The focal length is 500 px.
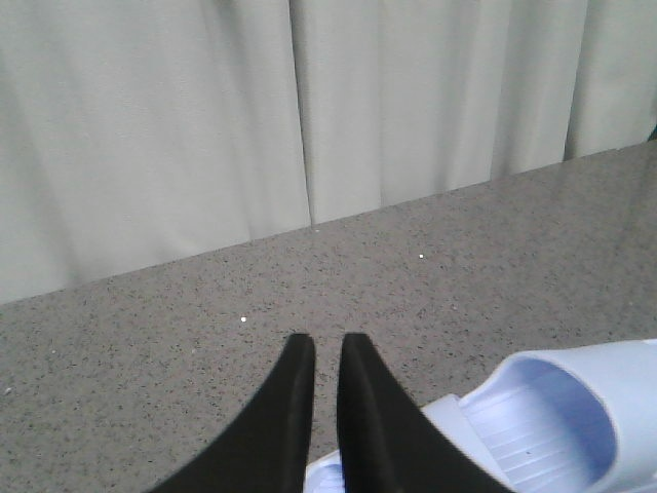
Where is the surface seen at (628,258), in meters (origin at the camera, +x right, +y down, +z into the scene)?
(0.309, 0.033, 0.526)

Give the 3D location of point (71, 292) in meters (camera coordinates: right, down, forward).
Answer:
(-0.248, 0.063, 0.492)

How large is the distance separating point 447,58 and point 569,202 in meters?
0.237

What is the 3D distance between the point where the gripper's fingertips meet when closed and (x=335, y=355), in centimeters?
30.9

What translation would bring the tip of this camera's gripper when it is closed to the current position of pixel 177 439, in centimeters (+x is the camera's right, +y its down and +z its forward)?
(-10.5, 11.4, 23.8)

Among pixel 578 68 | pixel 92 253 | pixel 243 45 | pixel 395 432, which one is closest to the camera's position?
pixel 395 432

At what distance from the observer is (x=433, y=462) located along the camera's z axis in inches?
2.67

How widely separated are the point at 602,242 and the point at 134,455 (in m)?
0.492

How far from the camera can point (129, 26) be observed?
0.421m

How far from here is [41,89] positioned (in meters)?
0.420

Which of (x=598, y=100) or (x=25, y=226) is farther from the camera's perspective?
(x=598, y=100)

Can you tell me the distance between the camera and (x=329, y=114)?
20.73 inches

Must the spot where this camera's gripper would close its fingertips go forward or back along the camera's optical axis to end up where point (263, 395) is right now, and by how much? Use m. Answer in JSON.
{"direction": "back", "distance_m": 0.032}

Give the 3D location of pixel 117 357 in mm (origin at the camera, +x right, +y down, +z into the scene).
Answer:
(-174, 108, 419)

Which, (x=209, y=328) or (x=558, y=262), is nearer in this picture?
(x=209, y=328)

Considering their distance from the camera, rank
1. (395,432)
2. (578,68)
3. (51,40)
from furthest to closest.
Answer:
(578,68) → (51,40) → (395,432)

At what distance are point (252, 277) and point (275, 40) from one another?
22.8cm

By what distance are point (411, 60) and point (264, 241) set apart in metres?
0.255

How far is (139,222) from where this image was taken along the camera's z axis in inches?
20.06

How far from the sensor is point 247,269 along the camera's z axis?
0.519m

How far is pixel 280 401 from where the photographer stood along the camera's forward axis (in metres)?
0.083

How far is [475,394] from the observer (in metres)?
0.321

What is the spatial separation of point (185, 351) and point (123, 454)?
95 millimetres

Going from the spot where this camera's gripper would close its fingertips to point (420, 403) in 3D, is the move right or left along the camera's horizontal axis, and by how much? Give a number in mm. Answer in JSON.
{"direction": "right", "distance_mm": 68}

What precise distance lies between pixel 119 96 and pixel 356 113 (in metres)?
0.234

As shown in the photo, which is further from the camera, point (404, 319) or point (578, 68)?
point (578, 68)

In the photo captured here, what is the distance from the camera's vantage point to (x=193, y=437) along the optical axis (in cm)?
35.6
